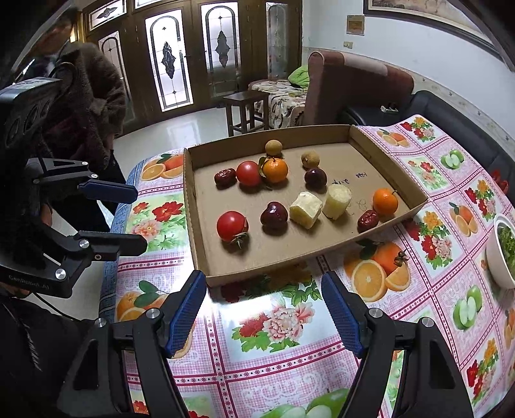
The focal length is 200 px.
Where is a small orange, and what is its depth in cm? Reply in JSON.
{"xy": [274, 168], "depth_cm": 24.2}
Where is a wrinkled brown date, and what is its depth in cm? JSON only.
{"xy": [226, 177], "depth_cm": 25.3}
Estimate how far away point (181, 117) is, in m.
2.54
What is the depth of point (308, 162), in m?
0.27
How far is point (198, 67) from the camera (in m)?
2.08
